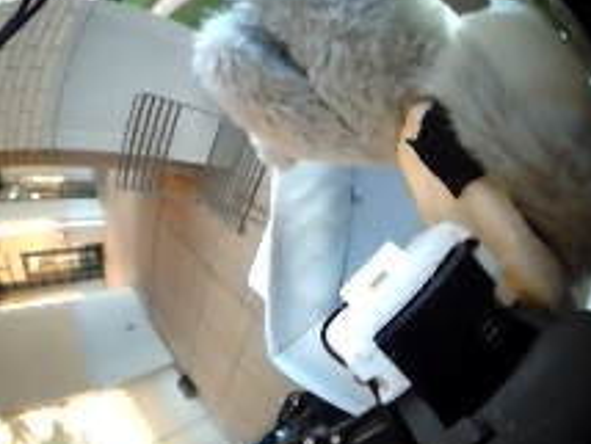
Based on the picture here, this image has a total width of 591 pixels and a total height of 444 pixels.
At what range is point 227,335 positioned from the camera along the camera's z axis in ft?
5.638

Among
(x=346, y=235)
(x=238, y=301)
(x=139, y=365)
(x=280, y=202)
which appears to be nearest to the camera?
(x=280, y=202)

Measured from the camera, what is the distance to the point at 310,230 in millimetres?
209

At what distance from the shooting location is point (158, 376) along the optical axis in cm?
218.8

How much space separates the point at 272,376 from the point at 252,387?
0.352 metres

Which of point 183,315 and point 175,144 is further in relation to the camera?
point 183,315

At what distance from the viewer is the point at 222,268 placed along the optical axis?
1.728 meters

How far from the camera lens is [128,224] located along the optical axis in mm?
3311

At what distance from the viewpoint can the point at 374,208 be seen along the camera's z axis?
0.892 ft

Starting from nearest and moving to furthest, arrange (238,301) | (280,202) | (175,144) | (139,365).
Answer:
(280,202), (175,144), (238,301), (139,365)

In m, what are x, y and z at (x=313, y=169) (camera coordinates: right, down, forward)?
(0.018, -0.051, 0.203)

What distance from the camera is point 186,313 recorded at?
212.3 centimetres

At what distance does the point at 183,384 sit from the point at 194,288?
1.645 m

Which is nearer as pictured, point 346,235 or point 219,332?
point 346,235

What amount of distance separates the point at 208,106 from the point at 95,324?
393.9 cm

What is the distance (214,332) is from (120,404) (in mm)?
1998

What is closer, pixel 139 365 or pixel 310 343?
pixel 310 343

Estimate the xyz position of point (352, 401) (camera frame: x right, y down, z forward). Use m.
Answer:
(0.058, 0.161, 0.150)

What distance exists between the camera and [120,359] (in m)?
2.054

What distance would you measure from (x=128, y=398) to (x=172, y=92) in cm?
358.6

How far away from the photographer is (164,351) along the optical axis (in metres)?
2.557

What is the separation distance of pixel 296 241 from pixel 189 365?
3.090 meters

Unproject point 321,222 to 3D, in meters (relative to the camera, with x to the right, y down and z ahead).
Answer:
(0.028, 0.000, 0.221)
